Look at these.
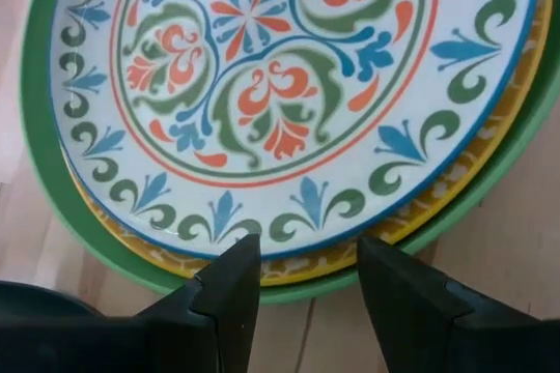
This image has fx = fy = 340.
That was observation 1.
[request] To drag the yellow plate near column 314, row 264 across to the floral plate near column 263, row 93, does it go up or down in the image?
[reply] Up
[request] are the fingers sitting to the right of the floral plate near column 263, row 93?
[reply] Yep
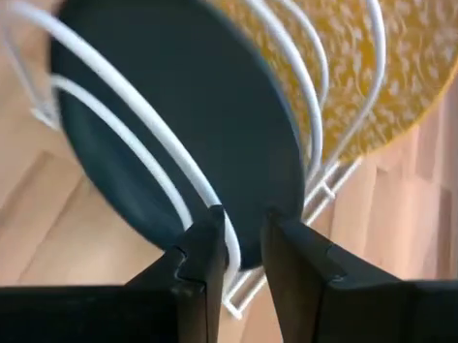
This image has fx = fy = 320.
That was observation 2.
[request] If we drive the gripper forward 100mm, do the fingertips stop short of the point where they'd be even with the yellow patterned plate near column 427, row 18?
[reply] Yep
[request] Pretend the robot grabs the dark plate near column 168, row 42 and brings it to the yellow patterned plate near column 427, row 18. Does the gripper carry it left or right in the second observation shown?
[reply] Right
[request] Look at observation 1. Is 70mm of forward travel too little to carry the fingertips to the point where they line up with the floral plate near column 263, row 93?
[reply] Nope
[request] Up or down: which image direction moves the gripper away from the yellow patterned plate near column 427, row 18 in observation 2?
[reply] Down
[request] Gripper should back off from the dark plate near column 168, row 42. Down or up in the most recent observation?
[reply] Down
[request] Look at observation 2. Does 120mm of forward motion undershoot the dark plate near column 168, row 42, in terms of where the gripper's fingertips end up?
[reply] Nope
